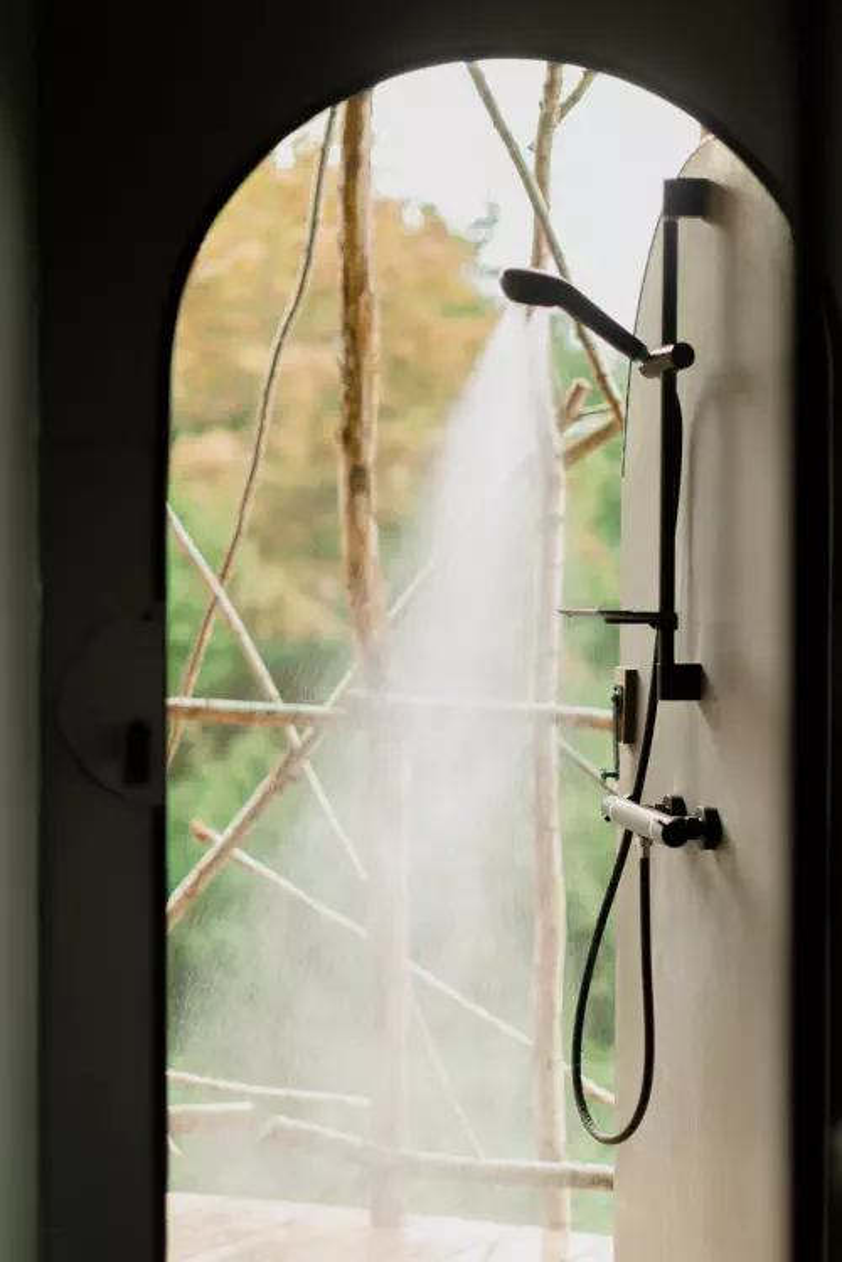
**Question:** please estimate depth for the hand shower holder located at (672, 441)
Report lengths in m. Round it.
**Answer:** Roughly 2.5 meters.

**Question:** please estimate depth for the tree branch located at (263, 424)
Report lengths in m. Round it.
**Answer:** Roughly 3.3 meters.

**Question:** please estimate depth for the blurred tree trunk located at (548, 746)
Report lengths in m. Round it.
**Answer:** Roughly 3.2 meters.

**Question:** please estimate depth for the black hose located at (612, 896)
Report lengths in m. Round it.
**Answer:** Roughly 2.7 meters.

